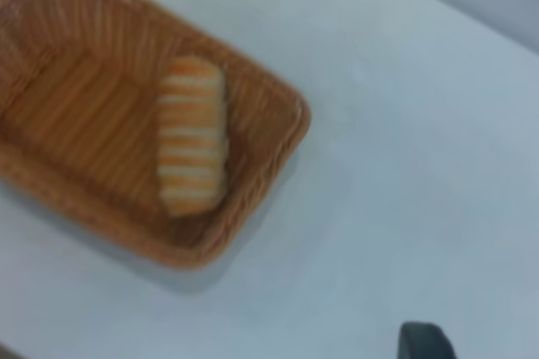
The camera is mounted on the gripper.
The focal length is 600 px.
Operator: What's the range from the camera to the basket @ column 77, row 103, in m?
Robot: 0.586 metres
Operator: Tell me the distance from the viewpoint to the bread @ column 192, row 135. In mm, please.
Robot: 523 millimetres
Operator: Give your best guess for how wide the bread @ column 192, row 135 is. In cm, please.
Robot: 6.1 centimetres
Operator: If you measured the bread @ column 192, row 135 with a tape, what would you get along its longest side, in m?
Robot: 0.142 metres
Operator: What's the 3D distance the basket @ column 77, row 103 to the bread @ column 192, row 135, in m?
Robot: 0.140 metres
